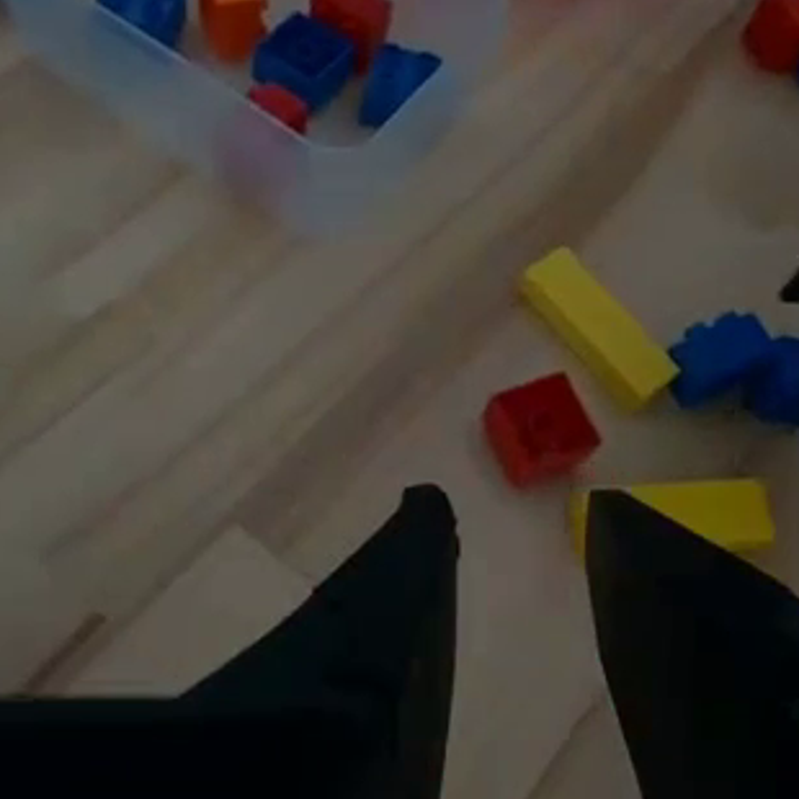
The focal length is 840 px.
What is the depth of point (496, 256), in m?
0.363
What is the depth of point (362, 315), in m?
0.338
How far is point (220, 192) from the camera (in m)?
0.349
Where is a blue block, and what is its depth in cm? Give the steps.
Pixel: (305, 52)
Edge pixels: (266, 39), (346, 81)
Apparent span = √((346 − 266)² + (81 − 39)²) = 90 px
True span ≈ 3.8 cm
Depth = focal length × true span / apparent span = 840 × 3.8 / 90 = 35.5 cm
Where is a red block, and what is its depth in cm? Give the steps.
Pixel: (539, 431)
Edge pixels: (494, 452), (584, 407)
Apparent span = √((584 − 494)² + (452 − 407)²) = 101 px
True span ≈ 3.7 cm
Depth = focal length × true span / apparent span = 840 × 3.7 / 101 = 30.8 cm
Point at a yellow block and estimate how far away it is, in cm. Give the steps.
Pixel: (581, 310)
Edge pixels: (540, 262), (656, 393)
Apparent span = √((656 − 540)² + (393 − 262)²) = 175 px
True span ≈ 7.2 cm
Depth = focal length × true span / apparent span = 840 × 7.2 / 175 = 34.6 cm
